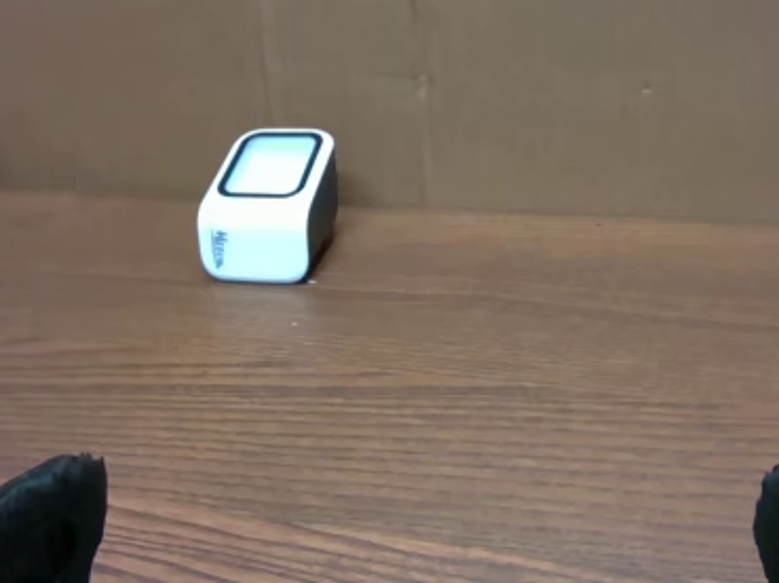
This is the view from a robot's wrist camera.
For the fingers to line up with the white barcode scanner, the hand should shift 5.0 in to the left.
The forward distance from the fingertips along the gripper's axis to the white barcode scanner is 15.9 in.
